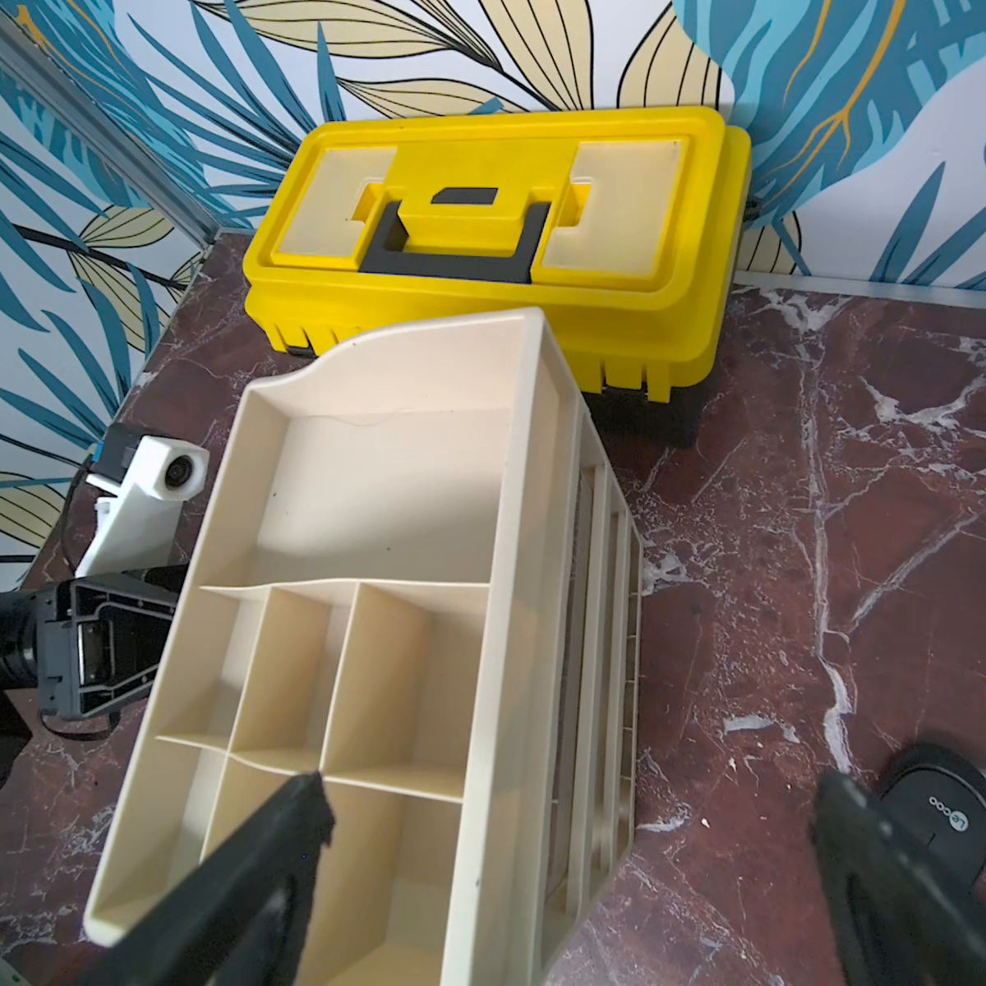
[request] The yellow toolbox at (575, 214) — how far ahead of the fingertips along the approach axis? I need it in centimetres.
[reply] 32.3 cm
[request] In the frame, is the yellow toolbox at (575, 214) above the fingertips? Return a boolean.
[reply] true
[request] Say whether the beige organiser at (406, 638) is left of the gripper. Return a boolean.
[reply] true
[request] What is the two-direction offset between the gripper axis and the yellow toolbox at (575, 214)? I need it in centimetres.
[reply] right by 0.4 cm / up by 7.5 cm
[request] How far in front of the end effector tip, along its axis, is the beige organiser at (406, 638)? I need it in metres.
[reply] 0.099 m
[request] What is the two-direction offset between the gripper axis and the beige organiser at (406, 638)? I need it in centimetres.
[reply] left by 6.1 cm / down by 5.3 cm
